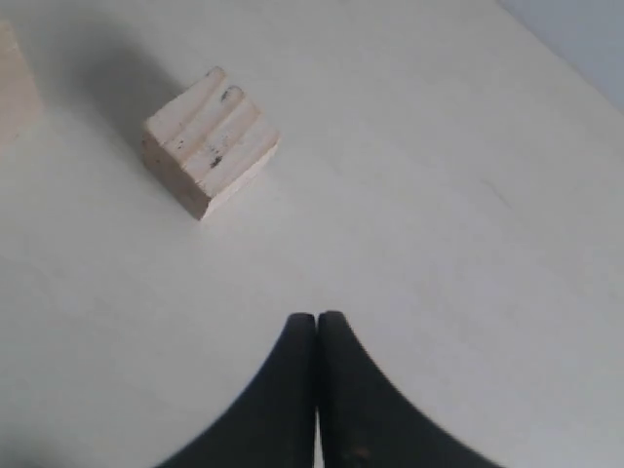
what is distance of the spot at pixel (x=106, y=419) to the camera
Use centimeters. 23.4 centimeters.
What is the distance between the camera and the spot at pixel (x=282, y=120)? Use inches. 11.9 inches.
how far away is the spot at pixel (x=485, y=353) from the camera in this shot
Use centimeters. 30.6 centimeters.
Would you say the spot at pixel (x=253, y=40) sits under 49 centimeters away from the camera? Yep.
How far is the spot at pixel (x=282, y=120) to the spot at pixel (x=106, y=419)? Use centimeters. 19.0 centimeters.
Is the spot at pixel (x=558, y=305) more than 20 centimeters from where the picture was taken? Yep.
